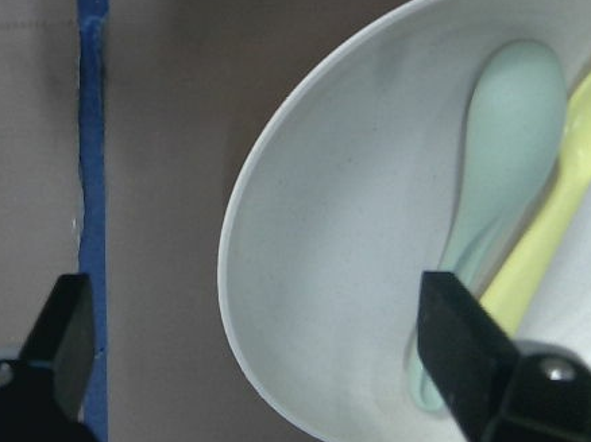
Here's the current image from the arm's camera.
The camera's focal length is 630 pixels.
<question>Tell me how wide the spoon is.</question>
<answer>Roughly 3.2 centimeters.</answer>
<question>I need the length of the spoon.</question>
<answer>Roughly 9.6 centimeters.</answer>
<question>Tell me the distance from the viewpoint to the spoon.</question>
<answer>Roughly 21.5 centimeters.</answer>
